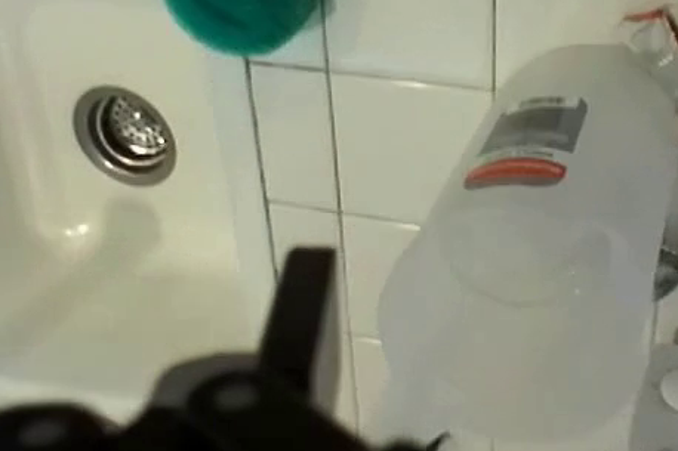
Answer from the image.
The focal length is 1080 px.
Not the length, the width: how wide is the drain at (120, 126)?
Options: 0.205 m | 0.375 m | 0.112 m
0.112 m
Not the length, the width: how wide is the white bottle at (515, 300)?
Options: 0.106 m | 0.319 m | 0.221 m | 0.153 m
0.106 m
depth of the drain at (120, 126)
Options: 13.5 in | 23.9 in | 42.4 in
42.4 in
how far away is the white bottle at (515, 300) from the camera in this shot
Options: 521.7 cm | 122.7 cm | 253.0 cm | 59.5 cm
59.5 cm
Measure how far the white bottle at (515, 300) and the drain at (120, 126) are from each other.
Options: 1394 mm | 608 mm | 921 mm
608 mm
